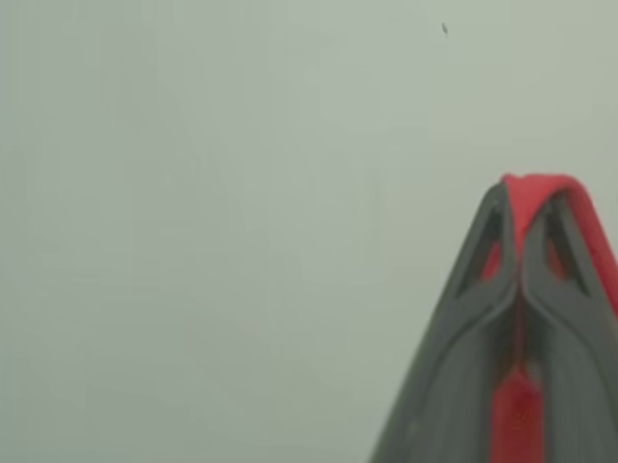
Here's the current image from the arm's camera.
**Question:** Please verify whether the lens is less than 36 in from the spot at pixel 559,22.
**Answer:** Yes.

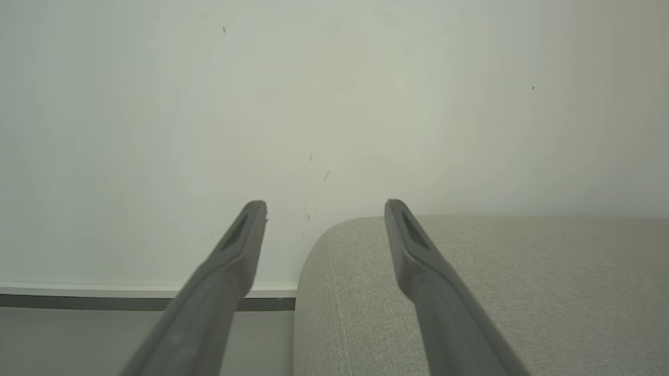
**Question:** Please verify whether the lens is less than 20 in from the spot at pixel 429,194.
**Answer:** No.

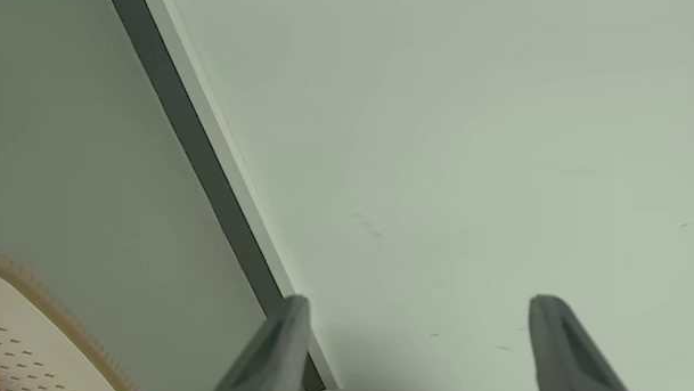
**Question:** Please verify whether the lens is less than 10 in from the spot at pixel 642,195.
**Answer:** No.

